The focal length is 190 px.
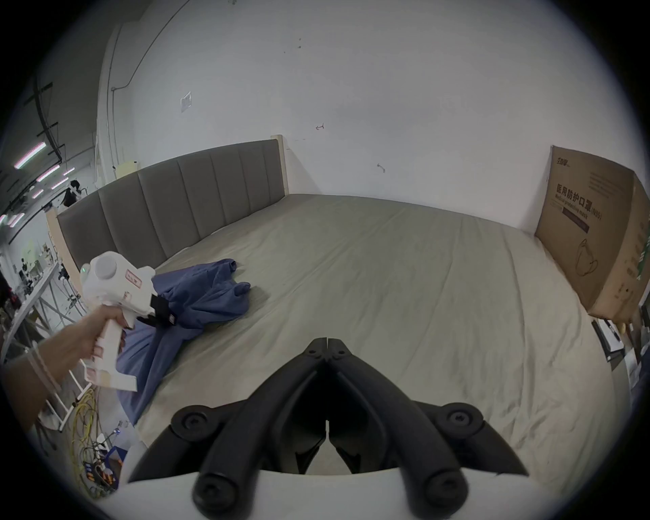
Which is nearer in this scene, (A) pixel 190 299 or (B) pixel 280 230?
(A) pixel 190 299

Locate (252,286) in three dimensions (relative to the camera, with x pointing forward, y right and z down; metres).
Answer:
(0.427, -0.170, 0.061)

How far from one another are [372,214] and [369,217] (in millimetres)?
39

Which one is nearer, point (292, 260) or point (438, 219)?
point (292, 260)

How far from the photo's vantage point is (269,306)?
0.371m

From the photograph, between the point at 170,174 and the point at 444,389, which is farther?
the point at 170,174

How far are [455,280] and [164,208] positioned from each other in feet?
3.052

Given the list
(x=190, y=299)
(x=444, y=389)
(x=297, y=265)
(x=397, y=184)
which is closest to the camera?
(x=444, y=389)

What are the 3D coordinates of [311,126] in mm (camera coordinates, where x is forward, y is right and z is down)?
(916, -76, -753)

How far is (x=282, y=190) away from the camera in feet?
3.720

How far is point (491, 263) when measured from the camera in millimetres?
440

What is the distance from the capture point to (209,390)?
21.8 cm

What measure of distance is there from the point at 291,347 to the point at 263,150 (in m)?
1.000

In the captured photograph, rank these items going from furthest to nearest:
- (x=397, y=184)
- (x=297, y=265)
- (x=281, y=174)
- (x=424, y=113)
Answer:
(x=281, y=174), (x=397, y=184), (x=424, y=113), (x=297, y=265)

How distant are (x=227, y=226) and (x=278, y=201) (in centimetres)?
36.9

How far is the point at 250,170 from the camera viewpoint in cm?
85.9

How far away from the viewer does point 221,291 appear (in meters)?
0.378

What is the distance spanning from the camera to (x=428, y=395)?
0.203 meters

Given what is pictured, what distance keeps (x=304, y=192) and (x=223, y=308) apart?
0.990 m

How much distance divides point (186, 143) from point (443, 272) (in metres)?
2.309

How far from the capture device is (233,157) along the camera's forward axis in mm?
743

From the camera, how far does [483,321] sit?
28.8 cm

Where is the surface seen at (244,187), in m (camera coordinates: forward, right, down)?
(0.853, -0.394, -0.357)
